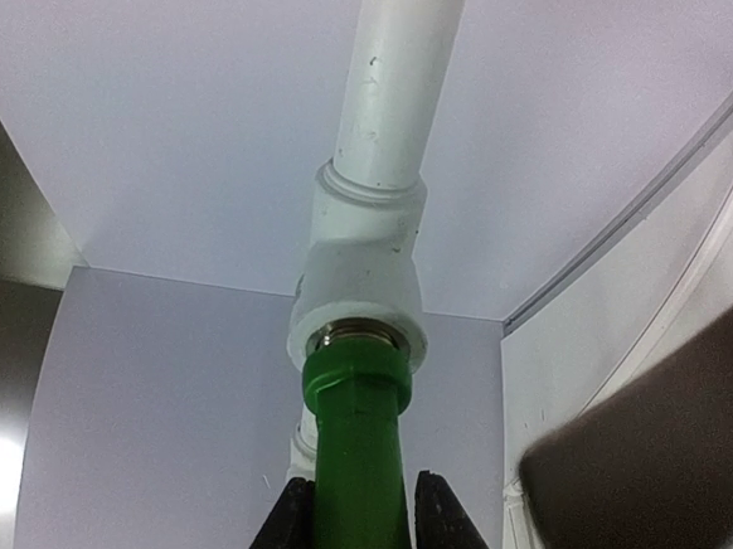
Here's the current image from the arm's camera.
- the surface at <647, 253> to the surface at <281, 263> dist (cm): 60
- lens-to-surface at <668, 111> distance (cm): 39
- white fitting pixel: <359, 258>
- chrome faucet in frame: No.
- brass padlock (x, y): Not in the image.
